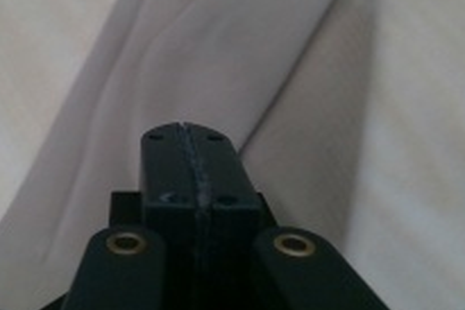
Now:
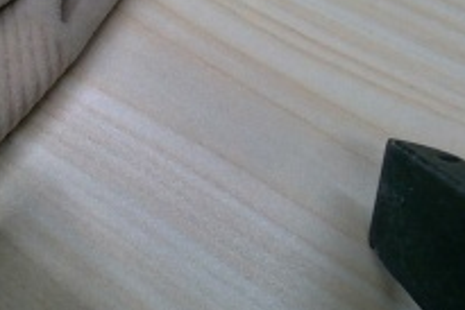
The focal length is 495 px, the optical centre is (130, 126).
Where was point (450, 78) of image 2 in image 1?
out of view
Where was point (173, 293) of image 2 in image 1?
out of view
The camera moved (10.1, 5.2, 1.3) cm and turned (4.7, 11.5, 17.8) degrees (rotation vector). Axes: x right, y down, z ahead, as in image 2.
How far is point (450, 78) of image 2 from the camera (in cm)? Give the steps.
Match in image 1: out of view, so can't triangulate
Depth by eye: about 12.2 cm
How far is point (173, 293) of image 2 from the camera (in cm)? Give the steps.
Match in image 1: out of view, so can't triangulate
Depth by eye: about 10.0 cm
